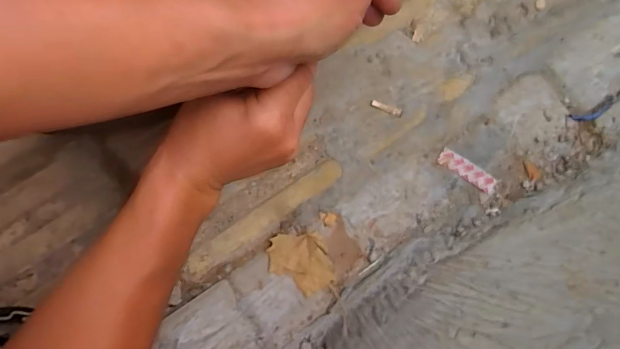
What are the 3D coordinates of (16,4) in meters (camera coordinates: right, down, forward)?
(-0.100, -0.058, 0.139)

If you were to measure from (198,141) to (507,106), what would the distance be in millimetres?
438

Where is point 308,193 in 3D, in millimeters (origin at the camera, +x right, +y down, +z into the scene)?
(-2, 24, 507)

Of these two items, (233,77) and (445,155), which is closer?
(233,77)

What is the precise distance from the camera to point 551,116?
534 millimetres

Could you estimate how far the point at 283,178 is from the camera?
0.51 meters

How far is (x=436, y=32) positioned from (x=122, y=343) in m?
0.51

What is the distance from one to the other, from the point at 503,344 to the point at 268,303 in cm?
26.1

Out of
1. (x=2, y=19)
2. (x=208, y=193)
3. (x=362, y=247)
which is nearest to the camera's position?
(x=2, y=19)

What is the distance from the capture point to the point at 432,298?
45.3 centimetres

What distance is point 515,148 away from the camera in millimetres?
526

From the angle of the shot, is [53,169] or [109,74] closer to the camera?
[109,74]

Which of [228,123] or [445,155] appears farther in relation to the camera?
[445,155]

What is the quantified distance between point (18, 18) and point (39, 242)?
1.445 ft

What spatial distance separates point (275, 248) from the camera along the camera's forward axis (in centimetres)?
49.5

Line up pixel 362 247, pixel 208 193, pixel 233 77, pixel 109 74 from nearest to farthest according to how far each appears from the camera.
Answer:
pixel 109 74 < pixel 233 77 < pixel 208 193 < pixel 362 247

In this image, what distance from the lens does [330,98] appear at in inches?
20.73

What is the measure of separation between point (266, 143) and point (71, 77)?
11.7 centimetres

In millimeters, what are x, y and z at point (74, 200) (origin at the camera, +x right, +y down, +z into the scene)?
(-292, 32, 504)

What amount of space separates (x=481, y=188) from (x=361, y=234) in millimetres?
166

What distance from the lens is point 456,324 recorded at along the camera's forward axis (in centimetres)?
43.8

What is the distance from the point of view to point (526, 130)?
0.53m

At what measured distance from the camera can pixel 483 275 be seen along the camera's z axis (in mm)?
459
